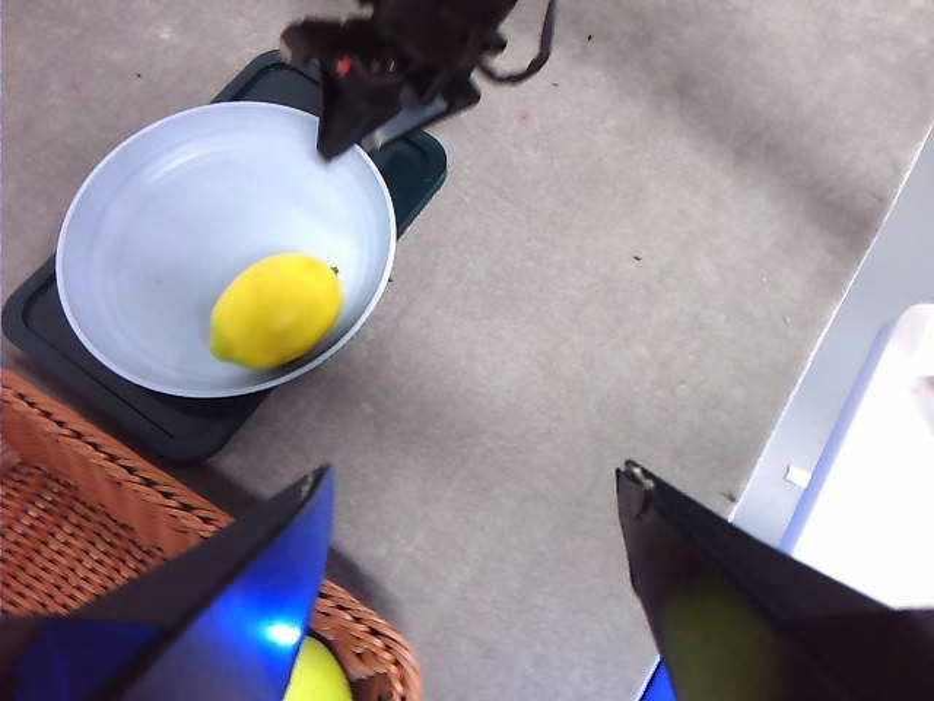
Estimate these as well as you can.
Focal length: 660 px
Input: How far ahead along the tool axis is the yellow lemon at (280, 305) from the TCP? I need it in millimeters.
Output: That'd be 234 mm.
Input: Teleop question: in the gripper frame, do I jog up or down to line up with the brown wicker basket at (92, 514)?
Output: To aim directly at the brown wicker basket at (92, 514), the end effector must shift, in its own frame, down.
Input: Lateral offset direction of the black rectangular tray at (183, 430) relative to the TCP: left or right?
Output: Confirmed: left.
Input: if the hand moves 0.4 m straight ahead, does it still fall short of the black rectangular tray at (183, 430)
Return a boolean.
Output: False
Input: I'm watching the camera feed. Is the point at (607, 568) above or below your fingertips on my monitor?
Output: In the 2D image, the point at (607, 568) is below the fingertips.
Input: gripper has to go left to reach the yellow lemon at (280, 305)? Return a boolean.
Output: True
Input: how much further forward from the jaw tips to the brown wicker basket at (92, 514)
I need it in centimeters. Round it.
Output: Still 20 cm.
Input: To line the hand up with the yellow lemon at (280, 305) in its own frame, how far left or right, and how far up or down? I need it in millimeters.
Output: The alignment correction needed for the yellow lemon at (280, 305) in gripper coordinates is 108 mm to the left and 32 mm down.
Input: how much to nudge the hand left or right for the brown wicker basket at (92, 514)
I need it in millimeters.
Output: Something like 213 mm to the left.
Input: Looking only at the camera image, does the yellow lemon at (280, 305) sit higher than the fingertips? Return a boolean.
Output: True.
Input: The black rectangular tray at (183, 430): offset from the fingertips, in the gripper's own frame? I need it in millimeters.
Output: Shift 173 mm to the left, 108 mm down and 235 mm forward.
